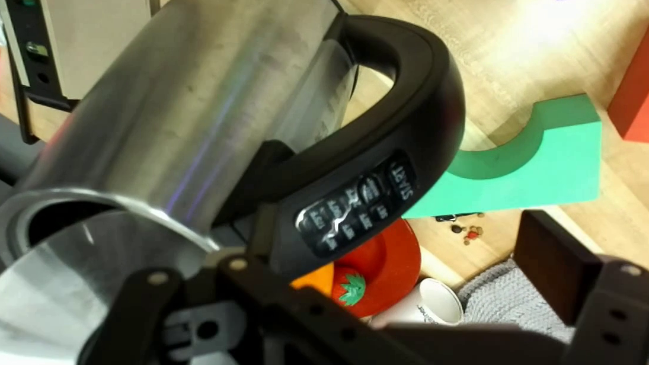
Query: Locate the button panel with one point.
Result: (356, 203)
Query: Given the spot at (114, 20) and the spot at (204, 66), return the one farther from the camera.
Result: spot at (114, 20)
